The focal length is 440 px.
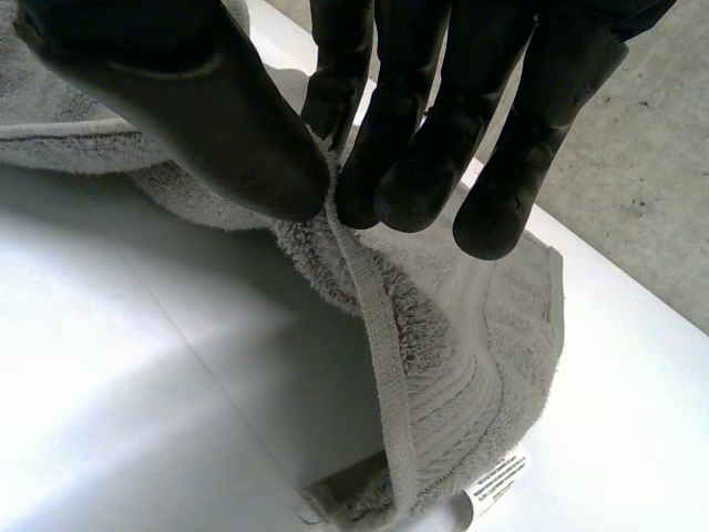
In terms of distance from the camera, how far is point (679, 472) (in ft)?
0.976

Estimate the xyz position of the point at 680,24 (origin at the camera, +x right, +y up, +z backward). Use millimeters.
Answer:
(361, 260, -474)

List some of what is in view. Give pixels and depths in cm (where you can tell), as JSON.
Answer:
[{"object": "towel", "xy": [454, 367]}, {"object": "white label", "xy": [499, 482], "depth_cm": 22.0}]

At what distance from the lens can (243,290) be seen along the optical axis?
225 mm

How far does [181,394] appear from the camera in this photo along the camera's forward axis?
175 millimetres

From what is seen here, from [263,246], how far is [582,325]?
0.310 meters

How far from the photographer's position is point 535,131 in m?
0.116

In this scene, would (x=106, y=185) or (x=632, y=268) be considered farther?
(x=632, y=268)

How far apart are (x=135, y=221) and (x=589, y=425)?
313 millimetres

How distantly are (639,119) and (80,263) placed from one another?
590 mm

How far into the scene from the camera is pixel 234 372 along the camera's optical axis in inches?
7.54

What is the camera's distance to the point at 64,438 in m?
0.146

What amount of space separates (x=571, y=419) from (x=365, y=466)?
176 mm

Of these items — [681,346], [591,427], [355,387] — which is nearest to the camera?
[355,387]

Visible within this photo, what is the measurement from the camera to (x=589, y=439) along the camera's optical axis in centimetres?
28.4

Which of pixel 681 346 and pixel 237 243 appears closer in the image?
pixel 237 243

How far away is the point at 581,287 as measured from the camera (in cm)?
46.5

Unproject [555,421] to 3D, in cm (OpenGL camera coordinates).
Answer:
(13.3, -10.3, -28.1)
